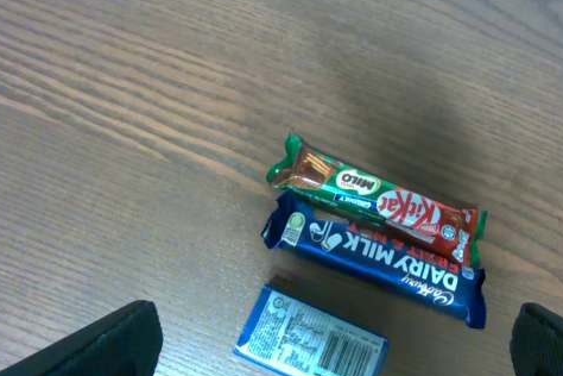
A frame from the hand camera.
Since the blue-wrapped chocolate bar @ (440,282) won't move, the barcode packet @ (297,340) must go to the right in the image to meet it.
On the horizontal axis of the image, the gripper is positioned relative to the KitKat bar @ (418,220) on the left.
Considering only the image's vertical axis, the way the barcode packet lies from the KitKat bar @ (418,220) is down.
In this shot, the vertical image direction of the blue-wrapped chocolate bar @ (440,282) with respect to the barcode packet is up.
